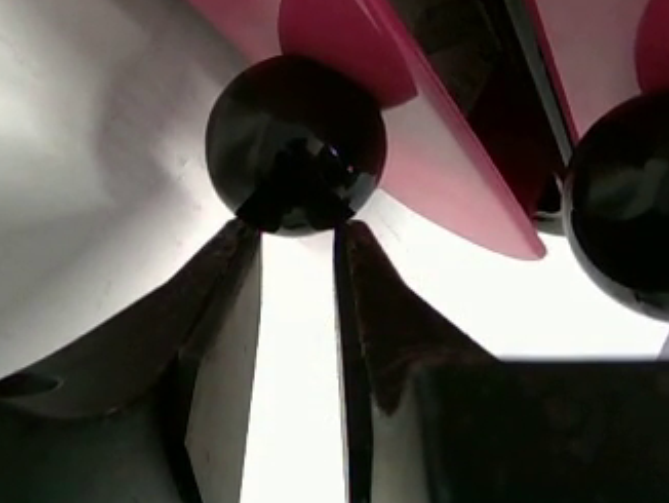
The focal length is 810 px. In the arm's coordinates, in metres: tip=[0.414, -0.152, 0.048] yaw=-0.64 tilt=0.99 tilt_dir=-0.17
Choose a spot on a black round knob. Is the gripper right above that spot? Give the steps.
Black round knob: pixel (294, 144)
Spot straight below the gripper: (172, 181)
Error right in the image ≈ -0.006 m (measured parallel to the ground, though from here the point appears right of the landing spot)
Error up in the image ≈ 0.023 m
Image right, in the arm's axes = (cos(yaw), sin(yaw)) = (cos(-0.64), sin(-0.64)) = (0.802, -0.597)
Image up, in the arm's axes = (-sin(yaw), cos(yaw)) = (0.597, 0.802)
Move = error right × image right + error up × image up = -0.006 × (0.802, -0.597) + 0.023 × (0.597, 0.802) = (0.009, 0.022) m
Goal = tip + move = (0.414, -0.152) + (0.009, 0.022) = (0.423, -0.130) m
Distance to move = √(0.009² + 0.022²) = 0.024 m
Lined up (within 0.02 m)? 0.024 ≥ 0.02, so no
